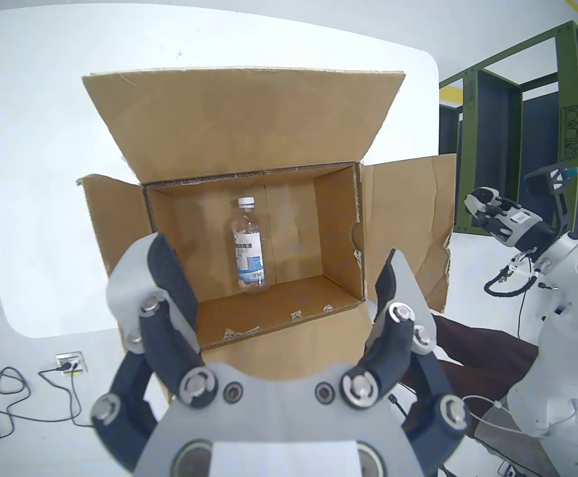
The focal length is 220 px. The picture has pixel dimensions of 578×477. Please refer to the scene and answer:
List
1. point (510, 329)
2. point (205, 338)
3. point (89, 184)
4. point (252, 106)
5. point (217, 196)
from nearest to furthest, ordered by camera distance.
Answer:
point (89, 184), point (252, 106), point (205, 338), point (217, 196), point (510, 329)

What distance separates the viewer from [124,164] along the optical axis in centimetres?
37.5

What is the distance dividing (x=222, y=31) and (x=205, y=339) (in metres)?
0.551

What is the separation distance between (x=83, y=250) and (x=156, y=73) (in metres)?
0.367

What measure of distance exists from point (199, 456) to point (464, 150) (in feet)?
3.883

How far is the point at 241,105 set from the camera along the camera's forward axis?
20.5 cm

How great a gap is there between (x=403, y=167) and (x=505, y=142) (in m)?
1.096

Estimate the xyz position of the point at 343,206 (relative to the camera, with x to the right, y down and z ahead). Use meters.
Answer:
(0.111, -0.063, 0.383)

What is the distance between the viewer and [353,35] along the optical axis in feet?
1.492

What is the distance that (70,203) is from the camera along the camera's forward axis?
14.08 inches

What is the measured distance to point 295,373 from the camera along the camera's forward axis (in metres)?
0.309

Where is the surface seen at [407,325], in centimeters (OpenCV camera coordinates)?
(4.8, 3.2, 8.0)

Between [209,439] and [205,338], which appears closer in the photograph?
[209,439]

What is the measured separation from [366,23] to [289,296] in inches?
59.97

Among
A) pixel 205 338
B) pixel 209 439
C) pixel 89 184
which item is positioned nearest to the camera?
pixel 209 439

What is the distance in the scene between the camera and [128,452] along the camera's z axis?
5.6cm

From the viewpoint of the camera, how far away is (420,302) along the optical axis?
93mm

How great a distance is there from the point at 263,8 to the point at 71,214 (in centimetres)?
122.5

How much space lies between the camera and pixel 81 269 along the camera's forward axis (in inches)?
14.85

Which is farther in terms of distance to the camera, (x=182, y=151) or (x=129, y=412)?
(x=182, y=151)

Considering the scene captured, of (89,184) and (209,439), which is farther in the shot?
(89,184)

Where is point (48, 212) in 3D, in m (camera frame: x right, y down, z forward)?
(-0.407, -0.051, 0.349)

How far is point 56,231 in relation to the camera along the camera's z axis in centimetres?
35.7
